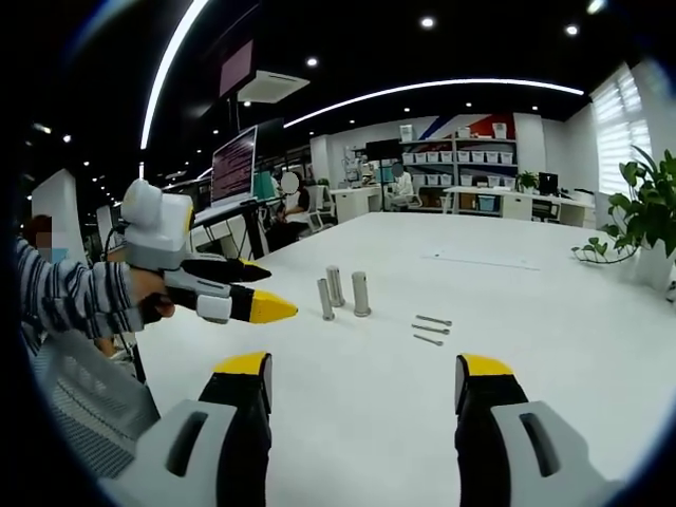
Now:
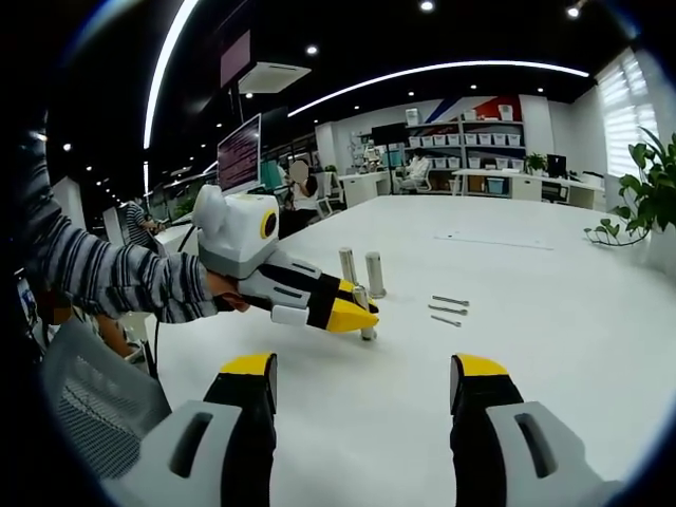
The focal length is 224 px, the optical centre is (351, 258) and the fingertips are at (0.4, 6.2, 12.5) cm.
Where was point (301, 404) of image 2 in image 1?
[294, 413]
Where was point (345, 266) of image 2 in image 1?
[332, 284]
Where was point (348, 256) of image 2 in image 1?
[334, 274]
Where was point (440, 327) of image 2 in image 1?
[423, 346]
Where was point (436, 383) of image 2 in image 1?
[418, 399]
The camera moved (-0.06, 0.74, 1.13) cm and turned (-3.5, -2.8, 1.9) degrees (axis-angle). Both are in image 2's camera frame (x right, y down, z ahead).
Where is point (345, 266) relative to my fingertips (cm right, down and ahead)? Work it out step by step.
In image 1: (332, 284)
Lens distortion: small
With the camera's turn undone = (332, 284) rotated by (3.5, 2.8, -1.9) degrees = (344, 271)
Parallax in y = 271 - 266 = 5 px, too small to triangulate
Estimated depth: about 33.9 cm
Right of the camera = (x - centre x) * depth / focal length = (345 - 351) * 33.9 / 224 = -0.9 cm
Down from the camera = (y - centre y) * depth / focal length = (266 - 258) * 33.9 / 224 = 1.2 cm
From the fingertips = (right, down, depth) - fingertips = (-0.9, 1.2, 33.9) - (0.4, 6.2, 12.5) = (-1.3, -5.0, 21.4) cm
Would the fingertips close on that exact spot? no
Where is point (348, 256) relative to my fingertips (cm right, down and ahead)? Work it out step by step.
In image 1: (334, 274)
Lens distortion: small
With the camera's turn undone = (334, 274) rotated by (3.5, 2.8, -1.9) degrees = (345, 261)
Parallax in y = 261 - 256 = 5 px, too small to triangulate
Estimated depth: about 33.3 cm
Right of the camera: about -0.6 cm
Down from the camera: about -0.3 cm
From the fingertips = (right, down, depth) - fingertips = (-0.6, -0.3, 33.3) - (0.4, 6.2, 12.5) = (-1.0, -6.5, 20.8) cm
Would the fingertips close on that exact spot? no
